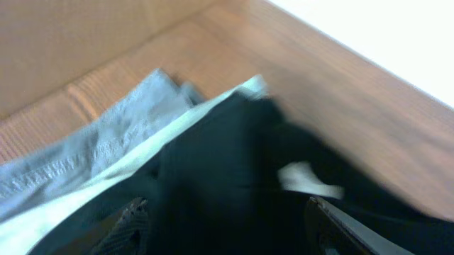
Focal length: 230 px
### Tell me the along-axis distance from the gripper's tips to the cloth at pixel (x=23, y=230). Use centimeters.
around 4.0cm

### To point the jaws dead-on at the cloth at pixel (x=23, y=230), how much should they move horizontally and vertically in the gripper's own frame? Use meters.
left: 0.143m, down: 0.062m

